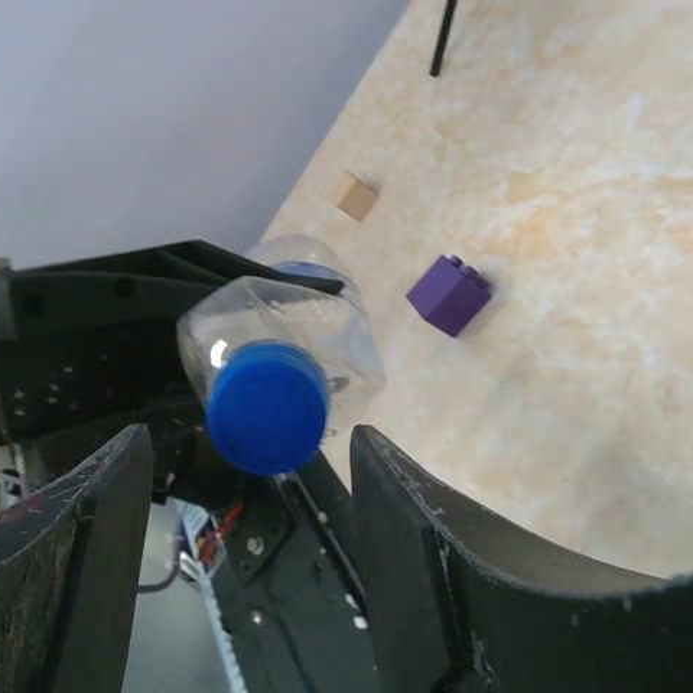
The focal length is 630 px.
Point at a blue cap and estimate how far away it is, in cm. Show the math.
Position in the image: (266, 412)
Edges: (207, 408), (327, 408)
Size in pixels = 327 − 207 = 120 px
Physical size ≈ 2.9 cm
Distance = focal length × physical size ÷ size in pixels = 630 × 2.9 ÷ 120 = 15.2 cm
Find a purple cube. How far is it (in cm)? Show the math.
Position in the image: (449, 295)
Edges: (426, 320), (473, 268)
Size in pixels = √((473 − 426)² + (320 − 268)²) = 70 px
Physical size ≈ 4.6 cm
Distance = focal length × physical size ÷ size in pixels = 630 × 4.6 ÷ 70 = 41.4 cm
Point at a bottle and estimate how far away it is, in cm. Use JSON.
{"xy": [279, 354], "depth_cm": 15.2}
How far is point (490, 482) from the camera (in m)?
0.359
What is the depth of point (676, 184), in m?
0.337
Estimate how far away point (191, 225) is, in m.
0.761
